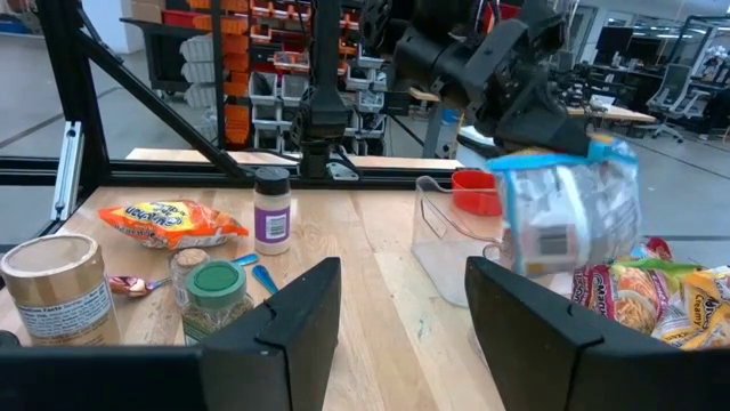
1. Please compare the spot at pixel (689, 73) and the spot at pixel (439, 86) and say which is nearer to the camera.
spot at pixel (439, 86)
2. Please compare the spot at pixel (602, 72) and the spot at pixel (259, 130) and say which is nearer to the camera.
spot at pixel (259, 130)
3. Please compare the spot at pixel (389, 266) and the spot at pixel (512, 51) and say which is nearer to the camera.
spot at pixel (512, 51)
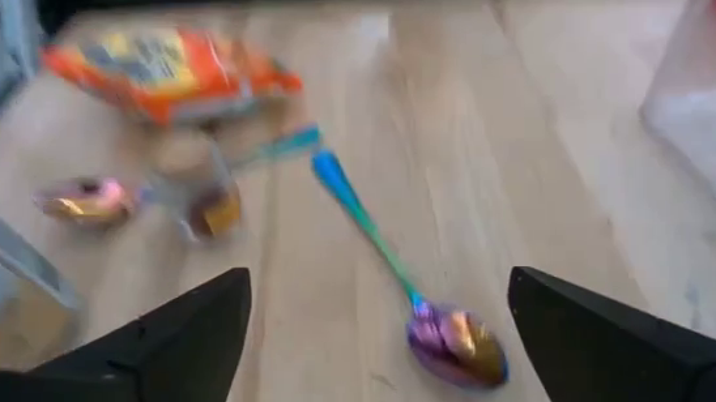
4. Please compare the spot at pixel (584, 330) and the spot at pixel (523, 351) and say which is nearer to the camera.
spot at pixel (584, 330)
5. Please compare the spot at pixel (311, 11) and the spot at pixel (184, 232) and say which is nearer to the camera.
spot at pixel (184, 232)
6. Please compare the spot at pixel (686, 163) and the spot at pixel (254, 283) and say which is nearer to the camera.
spot at pixel (254, 283)
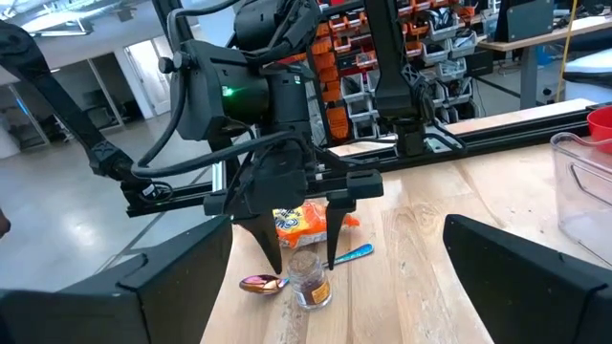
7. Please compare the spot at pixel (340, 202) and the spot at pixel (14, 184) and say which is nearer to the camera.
spot at pixel (340, 202)
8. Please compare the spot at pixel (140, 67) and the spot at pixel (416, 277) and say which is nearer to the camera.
spot at pixel (416, 277)
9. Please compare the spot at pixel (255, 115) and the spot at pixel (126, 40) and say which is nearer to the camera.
spot at pixel (255, 115)
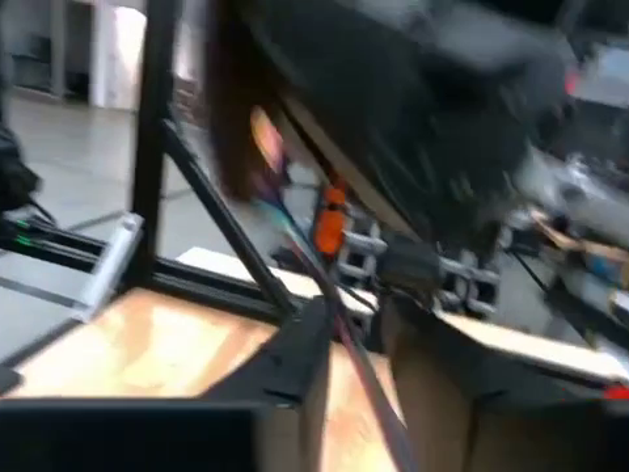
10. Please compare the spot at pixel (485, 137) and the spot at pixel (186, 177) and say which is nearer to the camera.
spot at pixel (485, 137)
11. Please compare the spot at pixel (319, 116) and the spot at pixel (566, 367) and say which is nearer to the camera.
spot at pixel (319, 116)
